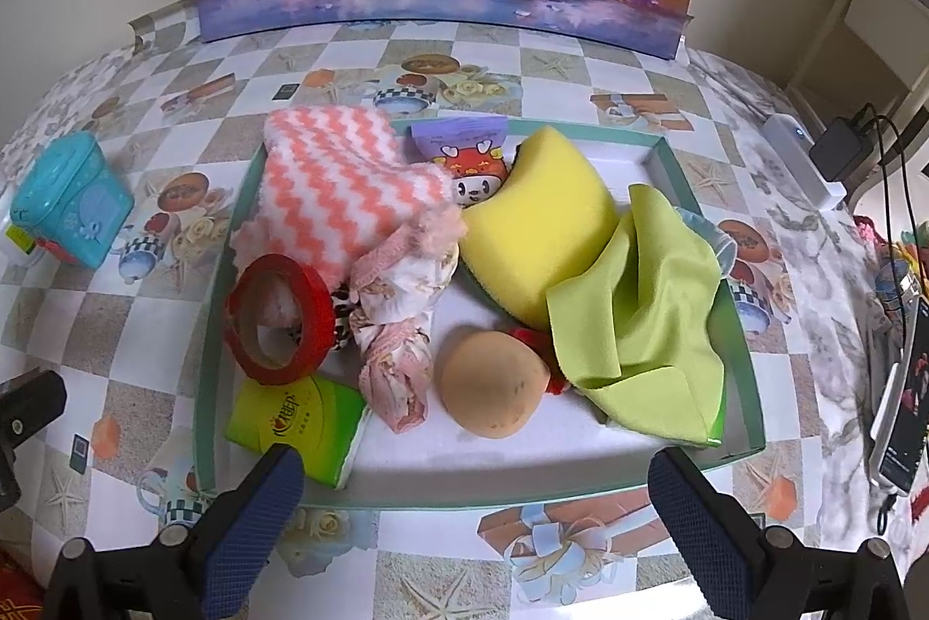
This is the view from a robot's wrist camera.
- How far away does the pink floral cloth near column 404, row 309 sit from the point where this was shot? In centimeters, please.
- 17.0 centimeters.
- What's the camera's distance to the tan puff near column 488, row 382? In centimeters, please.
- 18.7 centimeters.
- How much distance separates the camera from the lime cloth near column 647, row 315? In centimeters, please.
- 17.9 centimeters.
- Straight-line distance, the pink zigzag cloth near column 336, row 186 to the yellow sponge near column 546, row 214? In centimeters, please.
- 10.2 centimeters.
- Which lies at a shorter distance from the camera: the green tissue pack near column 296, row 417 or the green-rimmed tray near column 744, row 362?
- The green tissue pack.
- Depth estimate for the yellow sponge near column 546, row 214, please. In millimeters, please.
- 194 millimeters.
